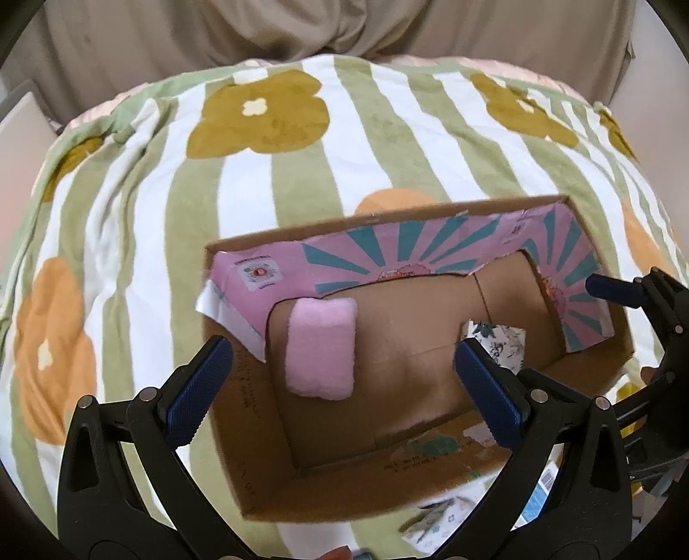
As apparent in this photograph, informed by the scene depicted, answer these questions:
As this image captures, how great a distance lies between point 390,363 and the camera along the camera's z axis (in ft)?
0.689

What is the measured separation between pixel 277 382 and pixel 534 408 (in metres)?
0.189

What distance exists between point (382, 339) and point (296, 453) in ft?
0.404

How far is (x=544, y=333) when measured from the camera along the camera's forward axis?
0.212 metres

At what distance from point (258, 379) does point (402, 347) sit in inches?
4.71

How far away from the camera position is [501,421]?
66mm

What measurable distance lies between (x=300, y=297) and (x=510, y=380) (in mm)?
175

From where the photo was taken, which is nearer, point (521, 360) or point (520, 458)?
point (520, 458)

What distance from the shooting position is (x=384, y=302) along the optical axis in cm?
22.7

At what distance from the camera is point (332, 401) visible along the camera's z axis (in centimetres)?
20.0

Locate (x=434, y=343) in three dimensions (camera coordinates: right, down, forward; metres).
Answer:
(0.078, 0.053, 0.215)

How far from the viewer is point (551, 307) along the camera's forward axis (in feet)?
0.701

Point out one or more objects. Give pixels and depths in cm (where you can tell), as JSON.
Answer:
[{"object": "open cardboard box", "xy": [430, 482]}, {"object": "packet", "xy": [501, 344], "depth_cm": 19.1}]

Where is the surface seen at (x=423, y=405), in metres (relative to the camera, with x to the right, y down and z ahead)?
(0.066, 0.103, 0.197)

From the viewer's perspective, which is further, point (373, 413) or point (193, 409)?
point (373, 413)

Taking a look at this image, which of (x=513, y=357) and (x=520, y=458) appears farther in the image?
(x=513, y=357)

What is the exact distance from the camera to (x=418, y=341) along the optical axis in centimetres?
21.6

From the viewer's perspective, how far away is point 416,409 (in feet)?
0.643
